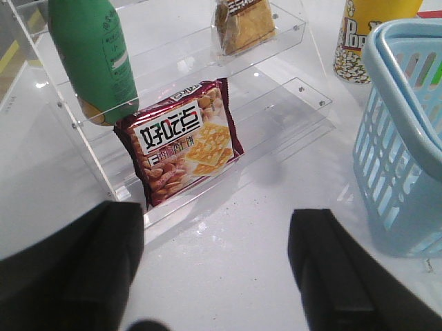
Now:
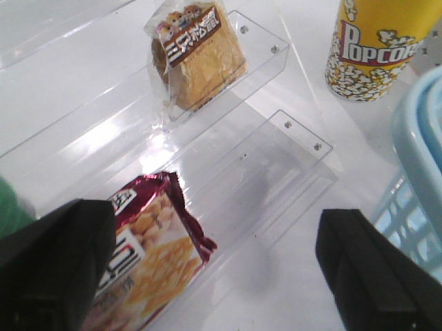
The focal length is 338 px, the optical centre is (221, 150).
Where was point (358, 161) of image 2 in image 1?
[351, 117]
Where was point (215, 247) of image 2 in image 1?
[242, 152]
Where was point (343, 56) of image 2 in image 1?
[345, 44]
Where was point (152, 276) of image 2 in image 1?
[203, 145]
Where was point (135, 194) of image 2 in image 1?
[201, 85]
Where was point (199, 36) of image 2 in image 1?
[249, 1]
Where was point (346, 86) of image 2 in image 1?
[347, 69]
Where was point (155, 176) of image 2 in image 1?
[213, 79]
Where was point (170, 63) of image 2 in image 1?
[230, 13]
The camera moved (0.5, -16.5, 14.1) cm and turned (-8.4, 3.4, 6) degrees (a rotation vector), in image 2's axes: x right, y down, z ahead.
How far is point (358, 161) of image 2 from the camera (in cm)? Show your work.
Match in image 1: (351, 117)
Lens distortion: small
Corrected for the turn = (351, 117) rotated by (8.4, -3.4, -6) degrees = (325, 55)
Disparity in y = 55 − 161 = -106 px
Pixels from centre = 55 − 150 = -95 px
Depth = (focal length × move down − pixels from centre × move ahead) ÷ disparity = (338 × (-16.5) − (-95) × 14.1) ÷ (-106) = (-5577 − (-1339.5)) ÷ (-106) = -4237.5 ÷ (-106) = 40.0 cm
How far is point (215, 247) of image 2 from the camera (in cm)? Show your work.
Match in image 1: (242, 152)
Lens distortion: small
Corrected for the turn = (242, 152) rotated by (8.4, -3.4, -6) degrees = (220, 101)
Disparity in y = 101 − 247 = -146 px
Pixels from centre = 101 − 150 = -49 px
Depth = (focal length × move down − pixels from centre × move ahead) ÷ disparity = (338 × (-16.5) − (-49) × 14.1) ÷ (-146) = (-5577 − (-690.9)) ÷ (-146) = -4886.1 ÷ (-146) = 33.5 cm
